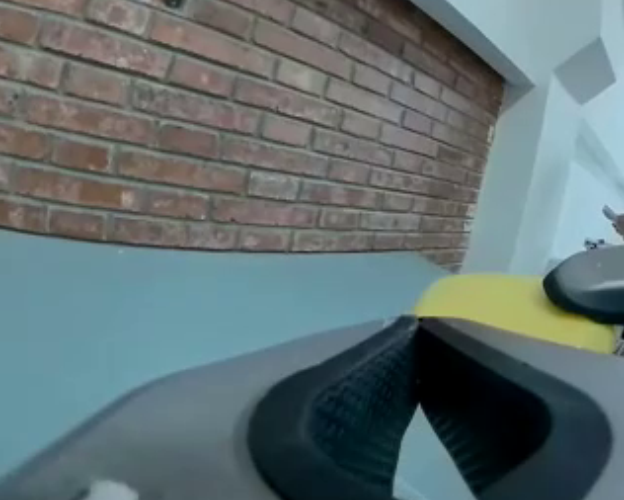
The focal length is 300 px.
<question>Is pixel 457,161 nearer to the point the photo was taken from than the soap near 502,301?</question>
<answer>no</answer>
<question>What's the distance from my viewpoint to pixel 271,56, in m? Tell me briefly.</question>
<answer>Relative to the camera, pixel 271,56 sits at a depth of 0.522 m.</answer>
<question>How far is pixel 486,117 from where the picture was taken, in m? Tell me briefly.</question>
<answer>Relative to the camera, pixel 486,117 sits at a depth of 0.857 m.</answer>
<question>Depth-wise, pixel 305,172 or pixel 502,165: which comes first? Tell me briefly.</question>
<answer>Looking at pixel 305,172 and pixel 502,165, the camera sits closer to pixel 305,172.</answer>
